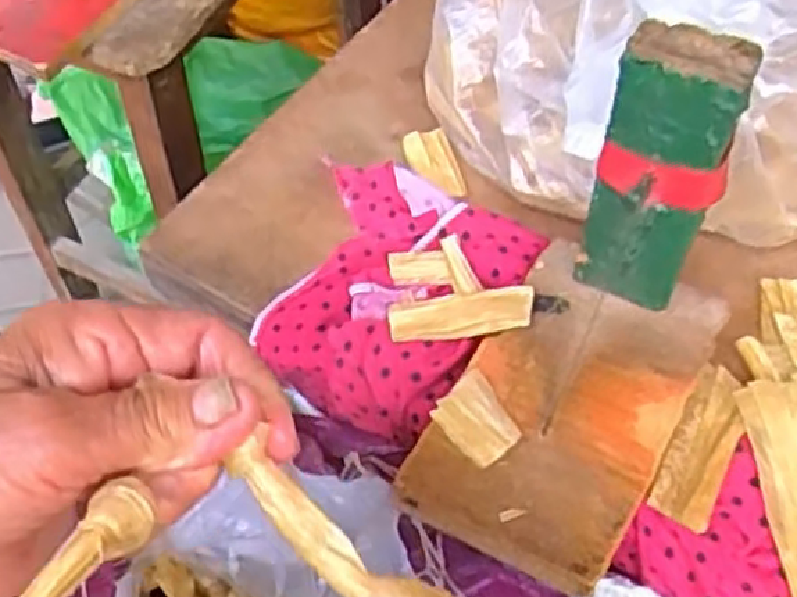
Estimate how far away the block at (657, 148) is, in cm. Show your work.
Edges: (698, 27), (620, 299)
Actual size ≈ 10.2 cm
Size in pixels = √((698 - 620)² + (299 - 27)²) = 283 px
Focal length ≈ 960 px
Distance = focal length × actual size / size in pixels = 960 × 10.2 / 283 = 34.6 cm
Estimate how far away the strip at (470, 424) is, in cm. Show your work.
Edges: (451, 389), (507, 454)
Actual size ≈ 3.2 cm
Size in pixels = √((507 - 451)² + (454 - 389)²) = 86 px
Distance = focal length × actual size / size in pixels = 960 × 3.2 / 86 = 35.7 cm
